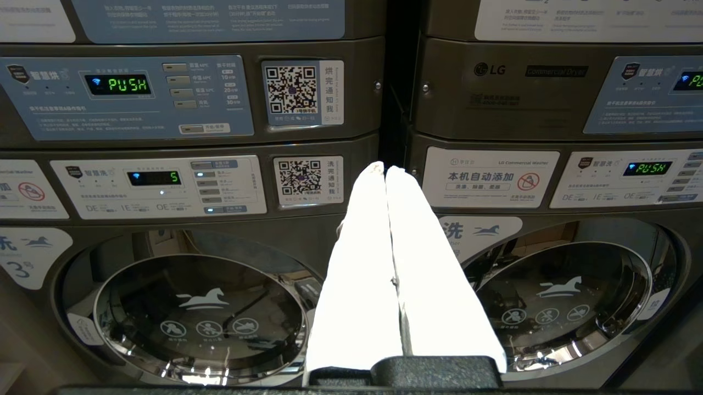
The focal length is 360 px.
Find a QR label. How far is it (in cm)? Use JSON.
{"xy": [308, 176], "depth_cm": 54.5}
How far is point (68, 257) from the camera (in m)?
0.624
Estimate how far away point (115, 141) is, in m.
0.477
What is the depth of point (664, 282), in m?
0.767
